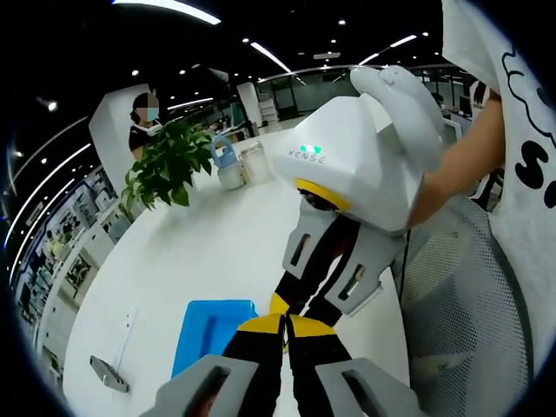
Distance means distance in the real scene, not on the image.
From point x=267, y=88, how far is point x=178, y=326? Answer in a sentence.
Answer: As the crow flies, point x=267, y=88 to point x=178, y=326 is 231.9 in.
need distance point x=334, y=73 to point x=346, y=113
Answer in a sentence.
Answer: A straight line from point x=334, y=73 to point x=346, y=113 would be 240.1 in long.
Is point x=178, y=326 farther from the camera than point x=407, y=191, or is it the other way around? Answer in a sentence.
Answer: Of point x=178, y=326 and point x=407, y=191, the more remote from the camera is point x=178, y=326.
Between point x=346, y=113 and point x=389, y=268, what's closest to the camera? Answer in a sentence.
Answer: In the comparison between point x=346, y=113 and point x=389, y=268, the closer to the camera is point x=346, y=113.
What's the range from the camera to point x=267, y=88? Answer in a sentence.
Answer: Point x=267, y=88 is at a depth of 171.0 in.
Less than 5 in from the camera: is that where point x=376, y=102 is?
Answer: Yes.
